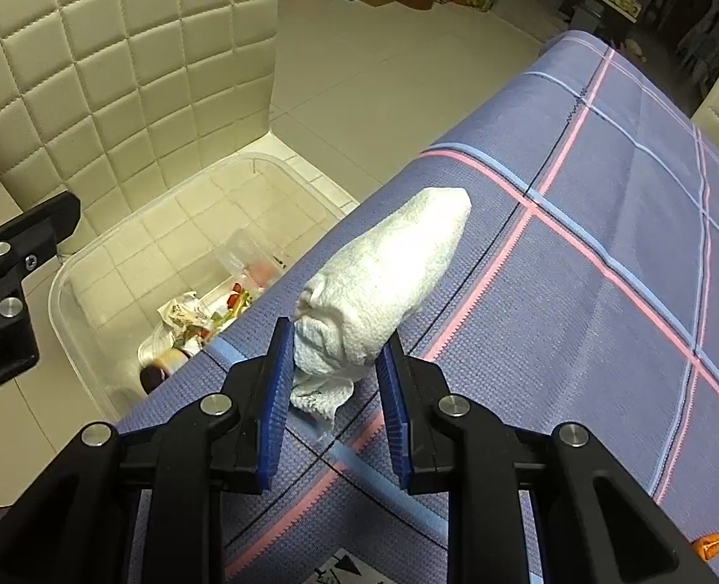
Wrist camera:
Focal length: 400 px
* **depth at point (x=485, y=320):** 16.9 centimetres
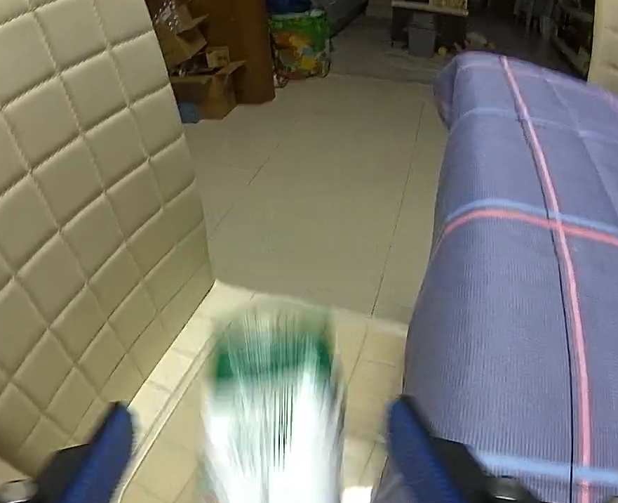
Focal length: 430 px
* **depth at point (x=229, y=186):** 166.8 centimetres
